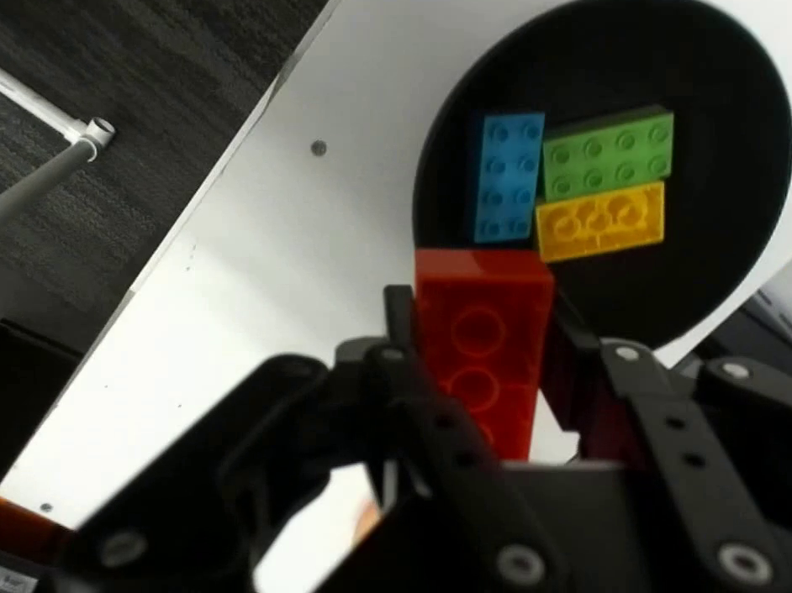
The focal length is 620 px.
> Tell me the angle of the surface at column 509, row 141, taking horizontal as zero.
19 deg
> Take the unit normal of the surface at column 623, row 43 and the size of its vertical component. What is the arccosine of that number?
61 deg
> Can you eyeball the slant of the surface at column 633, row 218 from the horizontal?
4 deg
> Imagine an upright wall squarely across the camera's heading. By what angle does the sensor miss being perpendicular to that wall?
26 deg
